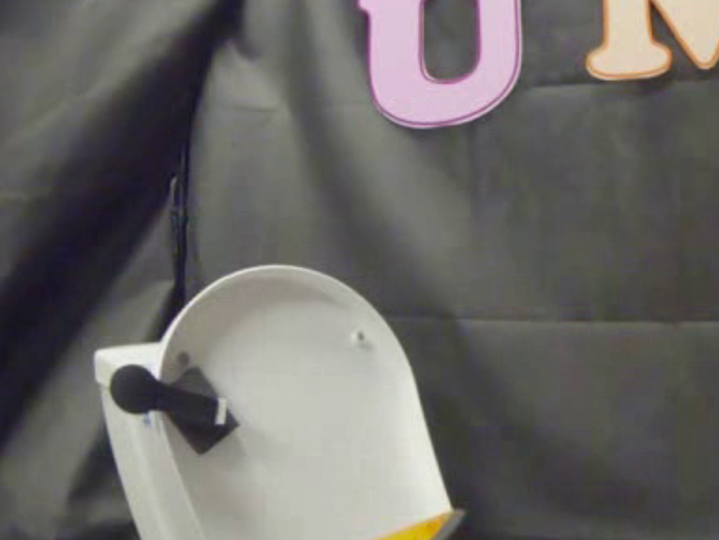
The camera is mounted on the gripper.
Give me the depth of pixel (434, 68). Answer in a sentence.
It's about 84.1 cm away.
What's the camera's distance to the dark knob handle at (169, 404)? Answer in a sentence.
The camera is 48.3 cm from the dark knob handle at (169, 404).
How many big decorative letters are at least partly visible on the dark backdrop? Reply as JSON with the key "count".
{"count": 2}
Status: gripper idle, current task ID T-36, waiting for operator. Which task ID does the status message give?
Task ID T-36
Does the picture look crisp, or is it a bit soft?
The picture looks a bit soft and blurry, without much fine detail.
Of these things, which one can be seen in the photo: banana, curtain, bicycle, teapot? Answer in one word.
Curtain
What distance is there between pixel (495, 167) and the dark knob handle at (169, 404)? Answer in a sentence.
It's about 53.9 cm.
